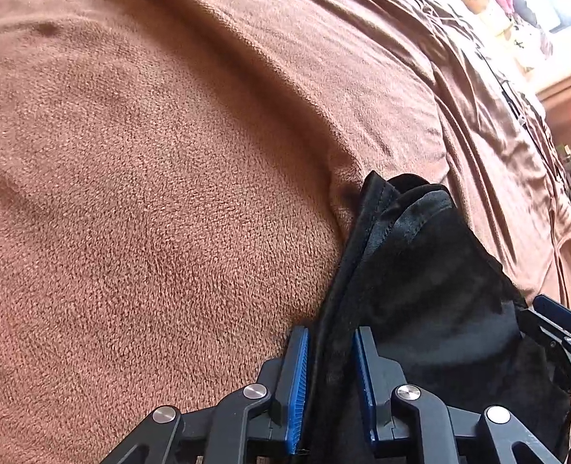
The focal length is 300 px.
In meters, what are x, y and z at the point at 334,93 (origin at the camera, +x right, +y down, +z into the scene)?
(0.029, -0.091, 0.177)

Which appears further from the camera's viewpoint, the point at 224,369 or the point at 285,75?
the point at 285,75

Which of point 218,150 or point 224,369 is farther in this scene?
point 218,150

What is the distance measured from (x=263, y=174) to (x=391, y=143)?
0.357ft

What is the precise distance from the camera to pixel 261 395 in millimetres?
72

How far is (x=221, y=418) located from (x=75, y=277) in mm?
63

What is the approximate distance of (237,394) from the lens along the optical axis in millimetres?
72

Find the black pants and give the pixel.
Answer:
(427, 289)

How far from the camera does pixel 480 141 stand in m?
0.313

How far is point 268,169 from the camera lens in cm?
12.7

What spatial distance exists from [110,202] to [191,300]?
0.045 metres

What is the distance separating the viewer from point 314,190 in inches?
5.30

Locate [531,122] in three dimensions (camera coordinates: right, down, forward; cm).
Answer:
(59.0, -29.3, 51.1)

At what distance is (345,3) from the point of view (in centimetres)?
25.0

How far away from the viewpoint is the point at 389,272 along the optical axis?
0.421 feet

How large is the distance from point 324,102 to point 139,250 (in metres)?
0.133

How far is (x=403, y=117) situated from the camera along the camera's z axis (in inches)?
8.35

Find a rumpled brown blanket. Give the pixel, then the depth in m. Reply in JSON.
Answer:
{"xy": [156, 193], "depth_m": 0.100}

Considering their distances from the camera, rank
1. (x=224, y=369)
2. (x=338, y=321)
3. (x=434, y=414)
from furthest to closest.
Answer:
(x=338, y=321)
(x=224, y=369)
(x=434, y=414)
